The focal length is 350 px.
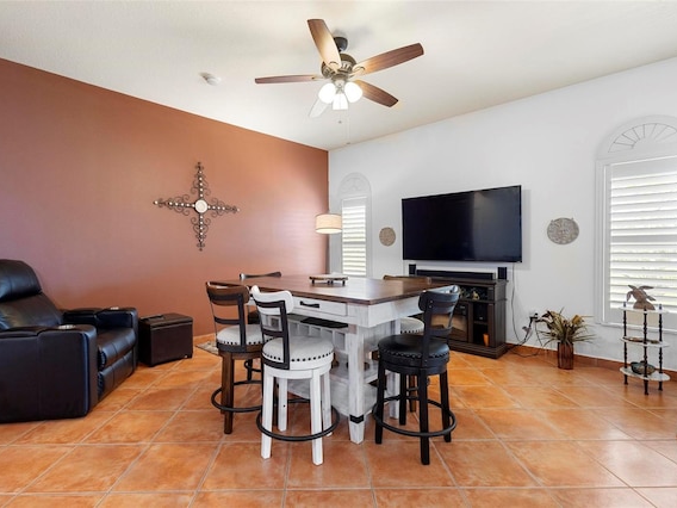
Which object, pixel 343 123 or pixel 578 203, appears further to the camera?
pixel 343 123

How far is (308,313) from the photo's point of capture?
7.35ft

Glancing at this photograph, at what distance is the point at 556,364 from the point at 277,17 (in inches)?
162

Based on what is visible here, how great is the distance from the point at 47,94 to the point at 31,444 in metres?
3.12

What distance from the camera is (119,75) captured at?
337 cm

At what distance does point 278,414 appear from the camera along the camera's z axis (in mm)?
2392

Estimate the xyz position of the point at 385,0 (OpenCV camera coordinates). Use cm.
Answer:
(32, -173, 241)

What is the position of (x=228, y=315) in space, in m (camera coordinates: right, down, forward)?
(-1.43, 0.79, 4.46)

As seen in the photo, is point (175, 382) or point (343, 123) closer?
point (175, 382)

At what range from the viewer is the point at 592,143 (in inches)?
145

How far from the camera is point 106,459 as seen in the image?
1.96m

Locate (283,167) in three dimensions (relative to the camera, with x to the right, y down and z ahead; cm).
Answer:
(-88, -136, 548)

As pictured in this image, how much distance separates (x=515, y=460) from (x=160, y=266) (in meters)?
3.94

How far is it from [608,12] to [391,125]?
2598 millimetres

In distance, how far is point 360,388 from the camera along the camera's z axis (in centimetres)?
218

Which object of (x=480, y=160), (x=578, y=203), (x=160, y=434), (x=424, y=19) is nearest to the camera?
(x=160, y=434)

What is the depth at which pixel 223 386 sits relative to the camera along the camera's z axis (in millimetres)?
2274

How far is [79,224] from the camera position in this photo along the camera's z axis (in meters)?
3.50

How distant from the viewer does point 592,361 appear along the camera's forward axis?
370 cm

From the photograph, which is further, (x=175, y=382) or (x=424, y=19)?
(x=175, y=382)

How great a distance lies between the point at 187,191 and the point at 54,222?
146cm

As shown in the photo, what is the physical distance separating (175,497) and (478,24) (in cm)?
364

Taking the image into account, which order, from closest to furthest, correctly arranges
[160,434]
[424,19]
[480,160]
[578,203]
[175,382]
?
[160,434] < [424,19] < [175,382] < [578,203] < [480,160]
